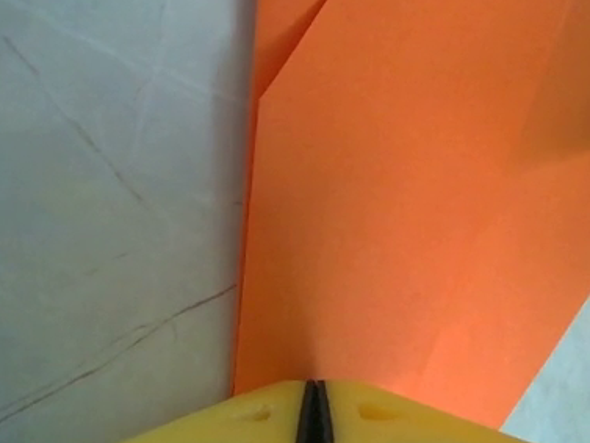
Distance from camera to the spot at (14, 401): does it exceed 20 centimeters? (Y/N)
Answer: N
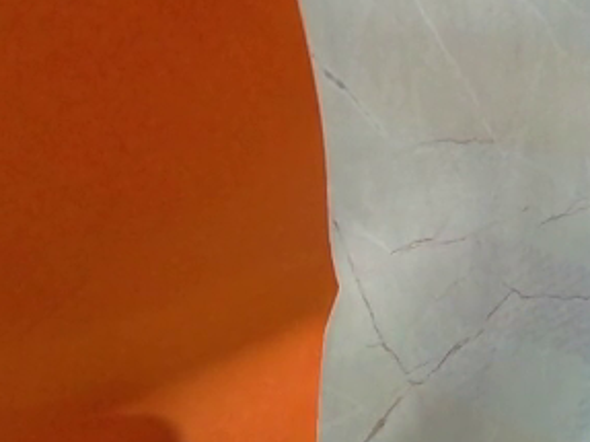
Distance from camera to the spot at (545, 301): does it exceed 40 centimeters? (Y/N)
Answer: N
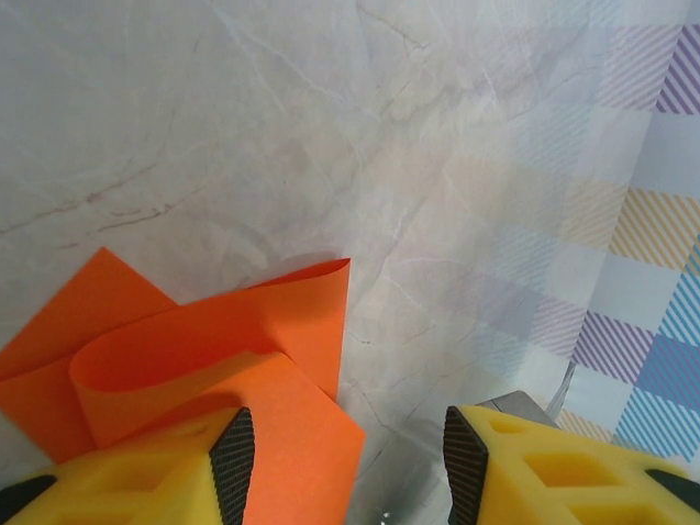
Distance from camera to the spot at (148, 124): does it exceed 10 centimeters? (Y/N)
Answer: N
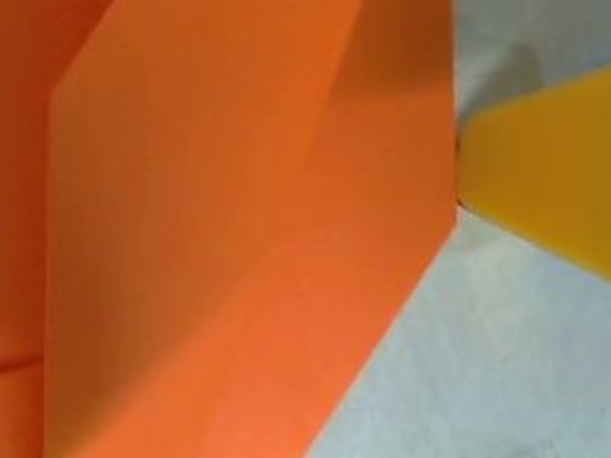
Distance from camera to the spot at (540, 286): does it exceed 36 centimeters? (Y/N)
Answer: N
